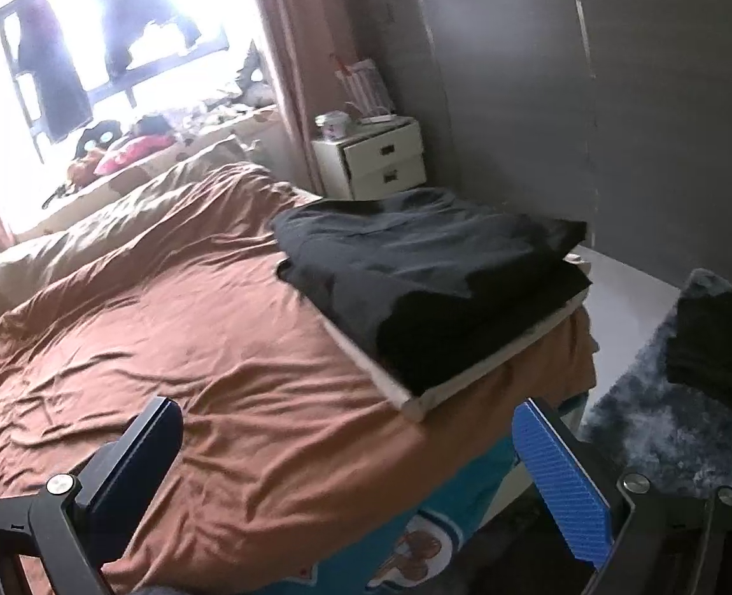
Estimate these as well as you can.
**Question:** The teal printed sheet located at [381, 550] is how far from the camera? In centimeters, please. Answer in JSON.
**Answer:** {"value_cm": 37.6}

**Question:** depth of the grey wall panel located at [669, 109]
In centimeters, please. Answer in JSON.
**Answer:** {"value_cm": 81.1}

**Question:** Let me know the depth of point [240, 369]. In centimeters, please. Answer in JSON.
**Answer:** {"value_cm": 50.2}

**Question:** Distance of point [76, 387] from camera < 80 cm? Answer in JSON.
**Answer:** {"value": true}

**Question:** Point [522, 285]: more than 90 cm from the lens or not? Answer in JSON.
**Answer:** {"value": false}

